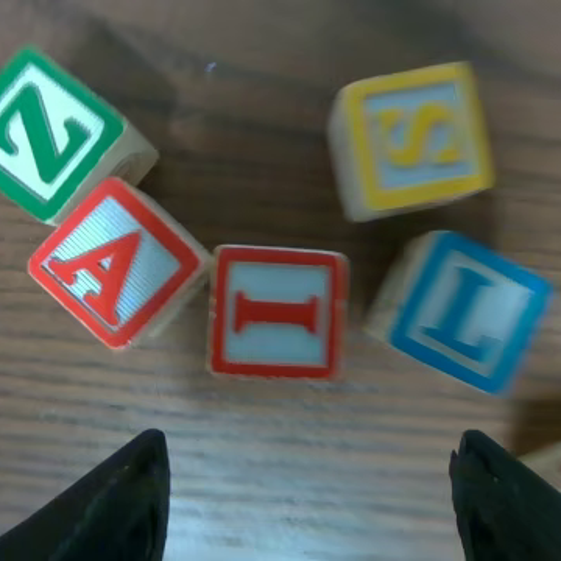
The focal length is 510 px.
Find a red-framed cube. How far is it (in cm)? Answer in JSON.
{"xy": [281, 287], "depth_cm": 11.4}
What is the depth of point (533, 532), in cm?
6.0
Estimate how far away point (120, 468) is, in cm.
7.8
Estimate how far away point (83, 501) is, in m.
0.069
